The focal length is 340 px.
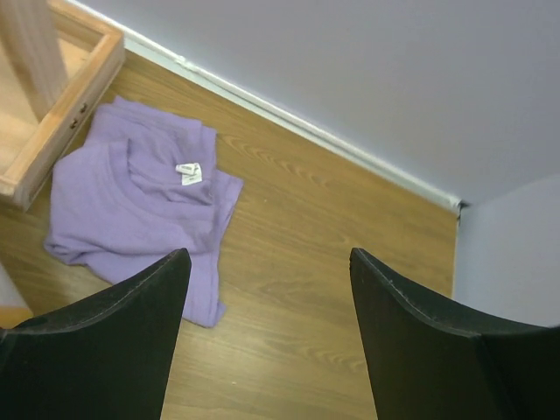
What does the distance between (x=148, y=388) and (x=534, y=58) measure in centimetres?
47.0

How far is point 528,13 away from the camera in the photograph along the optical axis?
33.5cm

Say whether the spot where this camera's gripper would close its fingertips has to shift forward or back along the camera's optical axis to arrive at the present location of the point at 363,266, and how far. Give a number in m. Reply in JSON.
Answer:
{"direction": "back", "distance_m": 0.023}

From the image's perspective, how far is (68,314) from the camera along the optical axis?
0.269 ft

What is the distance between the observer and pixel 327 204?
51.2cm

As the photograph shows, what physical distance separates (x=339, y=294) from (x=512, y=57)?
349 millimetres

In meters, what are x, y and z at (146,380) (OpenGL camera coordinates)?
(-0.041, -0.051, -0.103)

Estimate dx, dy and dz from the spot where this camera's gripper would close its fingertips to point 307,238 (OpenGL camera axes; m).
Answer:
(0.041, -0.017, -0.332)

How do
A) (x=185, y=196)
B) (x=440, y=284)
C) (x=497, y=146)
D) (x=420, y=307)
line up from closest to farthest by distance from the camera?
1. (x=420, y=307)
2. (x=185, y=196)
3. (x=497, y=146)
4. (x=440, y=284)

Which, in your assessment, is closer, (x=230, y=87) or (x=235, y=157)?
(x=235, y=157)

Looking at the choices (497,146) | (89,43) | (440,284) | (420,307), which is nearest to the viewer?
(420,307)

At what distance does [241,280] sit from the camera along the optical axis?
1.401ft

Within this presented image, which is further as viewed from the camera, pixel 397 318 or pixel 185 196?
pixel 185 196

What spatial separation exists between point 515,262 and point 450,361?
0.562 metres

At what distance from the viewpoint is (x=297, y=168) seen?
0.513m

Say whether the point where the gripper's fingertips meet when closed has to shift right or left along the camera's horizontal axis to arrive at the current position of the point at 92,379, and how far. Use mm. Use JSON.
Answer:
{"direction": "left", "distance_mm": 36}

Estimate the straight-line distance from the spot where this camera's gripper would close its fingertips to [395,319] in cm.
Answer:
6.9

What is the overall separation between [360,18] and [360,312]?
0.366 m

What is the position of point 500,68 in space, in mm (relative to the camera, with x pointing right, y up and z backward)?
(252, 165, -391)

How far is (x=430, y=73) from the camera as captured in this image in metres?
0.422

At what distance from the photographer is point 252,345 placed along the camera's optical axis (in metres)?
0.408

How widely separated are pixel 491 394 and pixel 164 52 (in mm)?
551

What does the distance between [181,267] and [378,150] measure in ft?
1.610

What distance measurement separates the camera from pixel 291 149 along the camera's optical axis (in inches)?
20.46

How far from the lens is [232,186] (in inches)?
18.00

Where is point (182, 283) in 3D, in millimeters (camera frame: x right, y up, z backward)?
(-41, -29, -139)

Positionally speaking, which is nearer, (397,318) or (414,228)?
(397,318)
